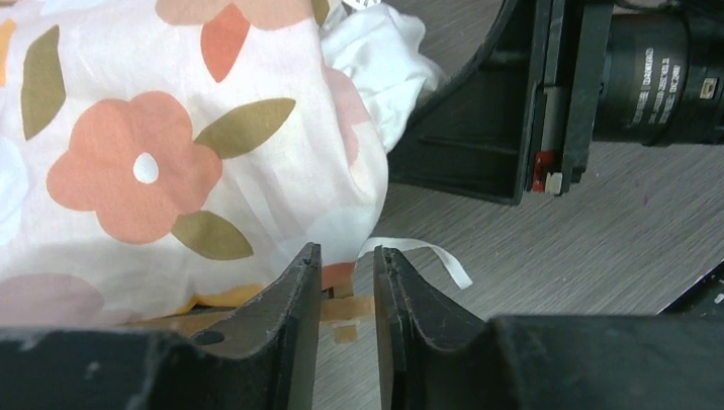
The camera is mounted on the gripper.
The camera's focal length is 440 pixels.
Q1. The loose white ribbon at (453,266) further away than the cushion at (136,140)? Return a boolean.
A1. True

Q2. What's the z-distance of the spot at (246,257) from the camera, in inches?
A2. 6.5 in

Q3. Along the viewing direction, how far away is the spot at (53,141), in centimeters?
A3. 14.5 cm

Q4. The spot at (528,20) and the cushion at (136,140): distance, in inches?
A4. 6.0 in

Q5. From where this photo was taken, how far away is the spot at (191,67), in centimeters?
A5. 14.3 cm

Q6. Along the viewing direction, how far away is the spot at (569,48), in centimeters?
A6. 17.0 cm

